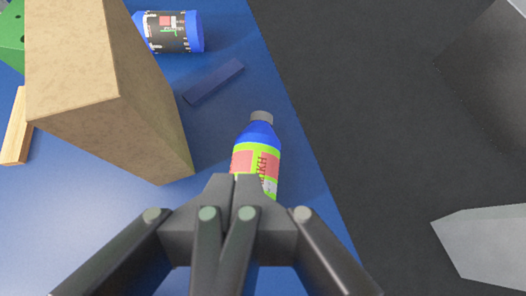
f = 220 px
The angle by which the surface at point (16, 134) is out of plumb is 90 degrees.
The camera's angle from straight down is 21 degrees.
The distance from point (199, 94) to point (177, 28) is 0.096 metres.
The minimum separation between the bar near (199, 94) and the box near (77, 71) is 0.012 metres.
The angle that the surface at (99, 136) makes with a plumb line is 0 degrees.
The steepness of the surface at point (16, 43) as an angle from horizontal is 1 degree.
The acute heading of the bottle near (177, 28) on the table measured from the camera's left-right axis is 4 degrees.
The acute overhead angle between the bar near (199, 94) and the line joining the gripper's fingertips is 44 degrees.
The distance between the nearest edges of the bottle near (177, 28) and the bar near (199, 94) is 0.039 metres.
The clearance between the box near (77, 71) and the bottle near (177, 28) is 0.056 metres.
